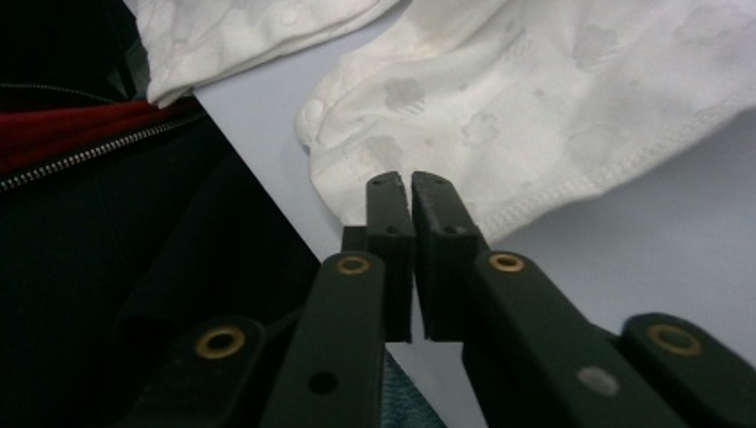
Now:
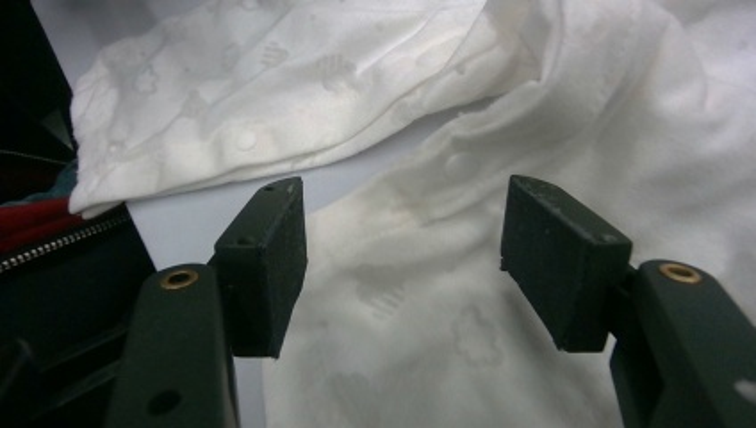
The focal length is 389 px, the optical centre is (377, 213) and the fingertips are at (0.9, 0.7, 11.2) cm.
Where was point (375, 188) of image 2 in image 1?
[401, 27]
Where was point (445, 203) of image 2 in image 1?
[458, 29]
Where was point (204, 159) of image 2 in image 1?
[255, 39]
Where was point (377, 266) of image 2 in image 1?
[401, 79]
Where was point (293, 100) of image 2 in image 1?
out of view
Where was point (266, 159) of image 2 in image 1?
[307, 30]
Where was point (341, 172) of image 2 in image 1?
[371, 32]
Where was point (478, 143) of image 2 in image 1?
out of view
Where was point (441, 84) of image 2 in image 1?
out of view
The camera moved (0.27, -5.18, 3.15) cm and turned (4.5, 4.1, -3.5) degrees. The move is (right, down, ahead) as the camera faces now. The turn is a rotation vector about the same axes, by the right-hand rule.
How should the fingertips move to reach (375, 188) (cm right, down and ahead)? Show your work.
In image 1: (401, 27)
Lens distortion: small
Corrected for the turn = (401, 27) rotated by (-4.5, -4.1, 3.5) degrees = (383, 65)
Disparity in y = 65 - 188 = -123 px
Pixels from centre = 65 - 213 = -148 px
Depth = (focal length · move down - pixels from centre · move ahead) / disparity = (389 · (-5.18) - (-148) · 3.15) / (-123) = (-2015.02 - (-466.2)) / (-123) = -1548.82 / (-123) = 12.6 cm
Right of the camera = (x - centre x) · depth / focal length = (375 - 377) · 12.6 / 389 = -0.1 cm
Down from the camera = (y - centre y) · depth / focal length = (188 - 213) · 12.6 / 389 = -0.8 cm
From the fingertips = (right, down, depth) - fingertips = (-0.1, -0.8, 12.6) - (0.9, 0.7, 11.2) = (-1.0, -1.5, 1.4) cm
If I closed now, would that point be between the fingertips? no
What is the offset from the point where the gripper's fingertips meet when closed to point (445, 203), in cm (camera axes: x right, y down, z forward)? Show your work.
In image 1: (458, 29)
Lens distortion: small
Corrected for the turn = (458, 29) rotated by (-4.5, -4.1, 3.5) degrees = (437, 71)
Disparity in y = 71 - 203 = -132 px
Pixels from centre = 71 - 213 = -142 px
Depth = (focal length · move down - pixels from centre · move ahead) / disparity = (389 · (-5.18) - (-142) · 3.15) / (-132) = (-2015.02 - (-447.3)) / (-132) = -1567.72 / (-132) = 11.9 cm
Right of the camera = (x - centre x) · depth / focal length = (445 - 377) · 11.9 / 389 = 2.1 cm
Down from the camera = (y - centre y) · depth / focal length = (203 - 213) · 11.9 / 389 = -0.3 cm
From the fingertips = (right, down, depth) - fingertips = (2.1, -0.3, 11.9) - (0.9, 0.7, 11.2) = (1.2, -1.0, 0.7) cm
If I closed now, would that point be between the fingertips? maybe
